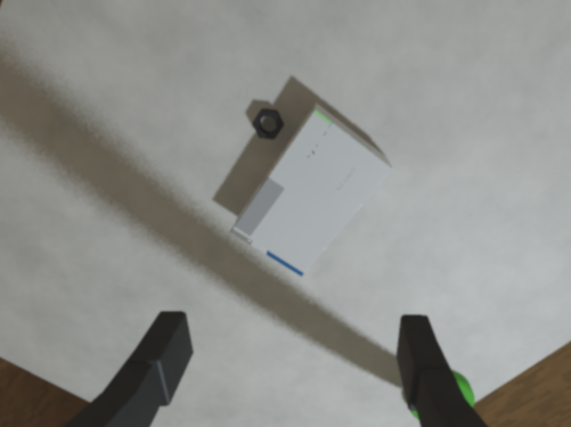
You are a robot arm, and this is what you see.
**sideways offset pixel (33, 179) vs gripper
(1) right 0.30 m (2) left 0.30 m**
2

**Report the depth value at the nut.
(1) 0.18 m (2) 0.36 m (3) 0.73 m (4) 0.09 m**
2

**How far forward until the jaws are level with pixel (326, 301)?
(1) 0.30 m (2) 0.15 m**
1

